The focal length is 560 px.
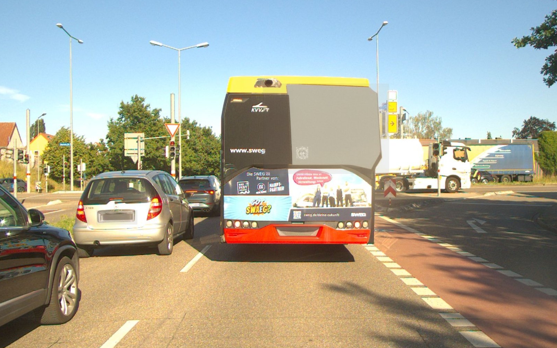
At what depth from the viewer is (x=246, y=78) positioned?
9.18 meters

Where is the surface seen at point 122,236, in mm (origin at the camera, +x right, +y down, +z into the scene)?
(-2817, 1090, 10292)

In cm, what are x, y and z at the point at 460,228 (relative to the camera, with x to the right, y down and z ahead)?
(518, 148, 1575)

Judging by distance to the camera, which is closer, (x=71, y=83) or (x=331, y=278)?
(x=331, y=278)

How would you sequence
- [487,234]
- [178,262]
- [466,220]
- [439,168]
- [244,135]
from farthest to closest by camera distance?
1. [439,168]
2. [466,220]
3. [487,234]
4. [178,262]
5. [244,135]

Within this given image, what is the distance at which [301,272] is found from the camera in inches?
342

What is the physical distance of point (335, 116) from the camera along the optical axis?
29.6 feet

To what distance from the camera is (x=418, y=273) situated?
8.51m

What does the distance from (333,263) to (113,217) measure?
4129 mm

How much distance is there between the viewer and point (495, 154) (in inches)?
2120

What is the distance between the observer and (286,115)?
905cm

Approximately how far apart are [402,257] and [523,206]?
16198 millimetres

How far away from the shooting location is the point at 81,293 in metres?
6.44

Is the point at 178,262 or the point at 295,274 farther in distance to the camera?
the point at 178,262

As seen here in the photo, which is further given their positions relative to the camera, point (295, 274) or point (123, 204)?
point (123, 204)

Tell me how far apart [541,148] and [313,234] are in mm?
63882

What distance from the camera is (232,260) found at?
990 cm

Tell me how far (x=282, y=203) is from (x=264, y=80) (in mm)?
1948

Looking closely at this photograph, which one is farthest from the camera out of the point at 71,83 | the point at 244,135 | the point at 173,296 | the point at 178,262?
the point at 71,83

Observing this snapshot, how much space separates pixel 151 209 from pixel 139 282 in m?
2.77

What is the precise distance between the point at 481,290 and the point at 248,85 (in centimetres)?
462

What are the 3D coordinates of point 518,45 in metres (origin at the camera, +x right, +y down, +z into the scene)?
(6.24, -3.18, 14.31)

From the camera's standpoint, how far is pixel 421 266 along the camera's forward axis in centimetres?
932
